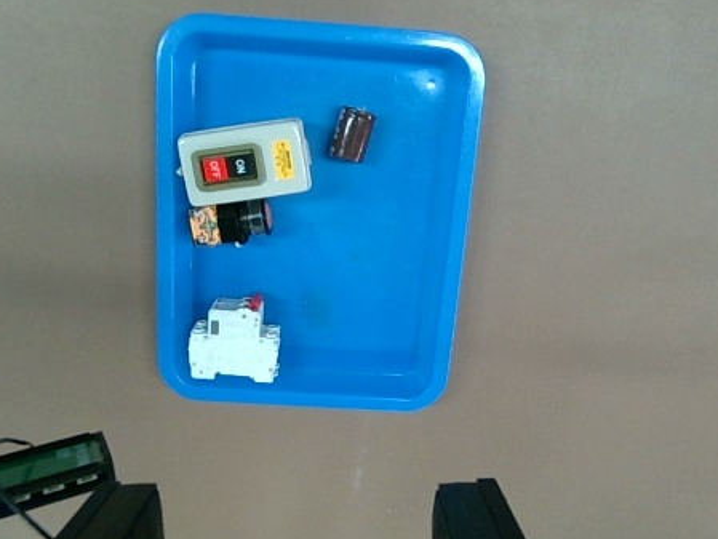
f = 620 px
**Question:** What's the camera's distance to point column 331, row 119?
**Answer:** 53.1 cm.

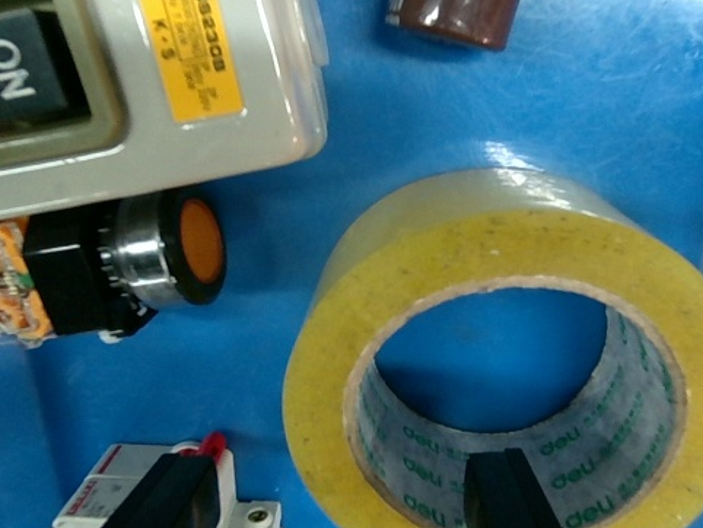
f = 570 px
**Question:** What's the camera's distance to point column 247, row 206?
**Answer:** 16.9 cm.

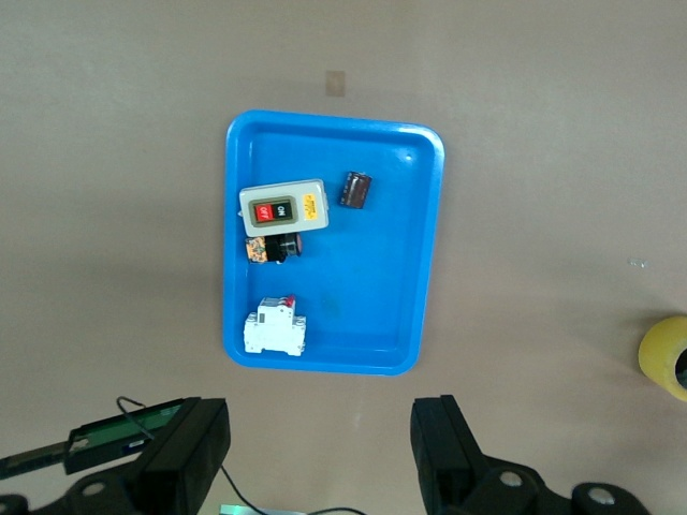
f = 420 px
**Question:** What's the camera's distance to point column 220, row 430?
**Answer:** 14.4 cm.

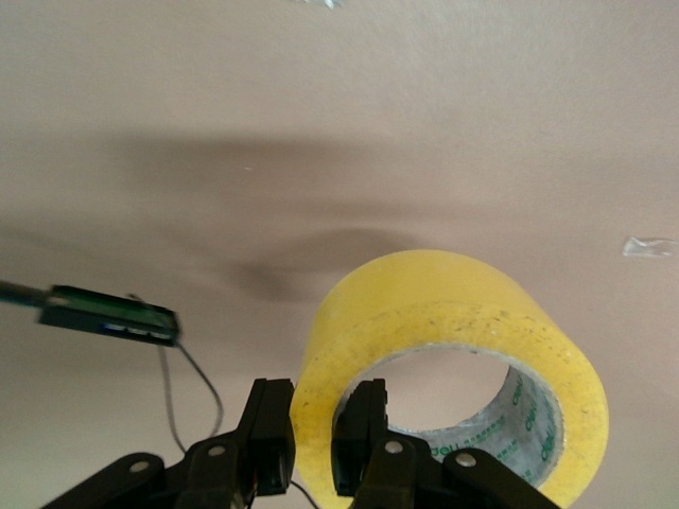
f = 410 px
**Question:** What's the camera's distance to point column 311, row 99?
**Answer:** 21.6 cm.

